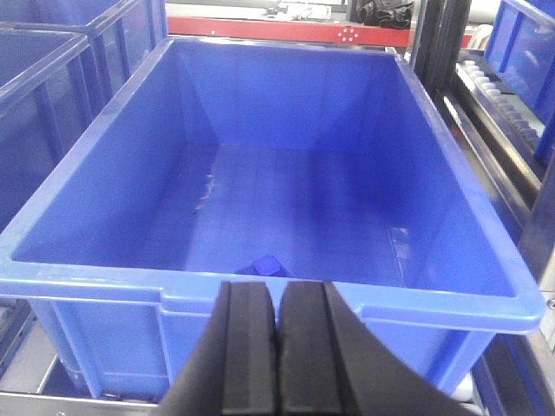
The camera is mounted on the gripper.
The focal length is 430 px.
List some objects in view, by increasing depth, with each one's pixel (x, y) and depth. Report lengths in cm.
1. blue plastic bin: [45, 105], 53.3 cm
2. blue plastic bin: [216, 161], 67.5 cm
3. blue plastic bin: [120, 34], 76.5 cm
4. blue plastic bin: [520, 49], 96.0 cm

